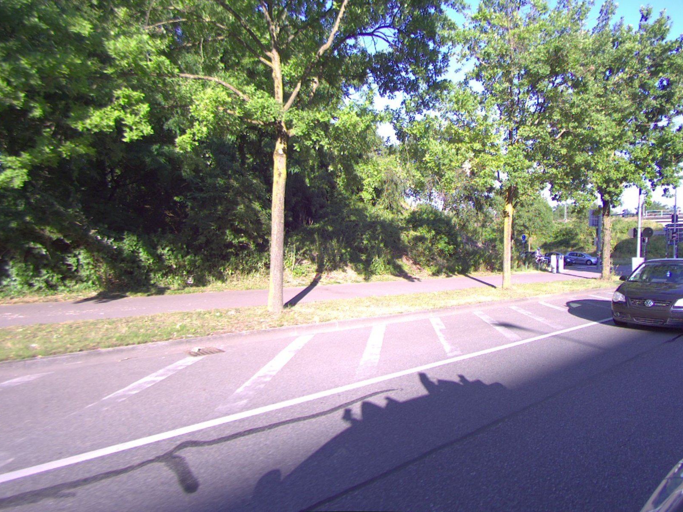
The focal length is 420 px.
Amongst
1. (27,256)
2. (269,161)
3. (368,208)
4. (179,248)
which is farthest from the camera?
(368,208)

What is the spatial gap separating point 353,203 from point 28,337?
62.2 feet

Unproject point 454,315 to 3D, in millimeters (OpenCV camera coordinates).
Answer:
(2732, 1381, 10140)

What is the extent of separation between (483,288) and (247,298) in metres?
8.78

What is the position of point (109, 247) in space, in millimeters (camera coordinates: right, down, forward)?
(-6673, -250, 12344)

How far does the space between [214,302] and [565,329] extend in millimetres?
7951

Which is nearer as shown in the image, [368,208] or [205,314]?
[205,314]

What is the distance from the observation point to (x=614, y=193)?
21.0 meters

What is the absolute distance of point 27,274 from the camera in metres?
11.1

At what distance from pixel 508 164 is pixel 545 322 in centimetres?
533

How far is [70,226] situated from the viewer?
11.6m

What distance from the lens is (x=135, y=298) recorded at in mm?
11001

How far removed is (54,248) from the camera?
38.4 ft

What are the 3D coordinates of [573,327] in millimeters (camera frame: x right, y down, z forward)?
(4681, 1391, 8446)

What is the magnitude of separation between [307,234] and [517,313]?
12.2m

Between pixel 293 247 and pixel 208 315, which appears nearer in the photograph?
pixel 208 315

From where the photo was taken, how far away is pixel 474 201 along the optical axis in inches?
1368

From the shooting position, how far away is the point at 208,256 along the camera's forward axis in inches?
577

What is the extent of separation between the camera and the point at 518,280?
1919 centimetres

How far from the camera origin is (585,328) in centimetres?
838

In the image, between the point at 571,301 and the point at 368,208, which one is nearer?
the point at 571,301

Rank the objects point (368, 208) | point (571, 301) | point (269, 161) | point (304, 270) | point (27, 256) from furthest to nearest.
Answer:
1. point (368, 208)
2. point (269, 161)
3. point (304, 270)
4. point (571, 301)
5. point (27, 256)

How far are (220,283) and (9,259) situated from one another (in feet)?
17.9
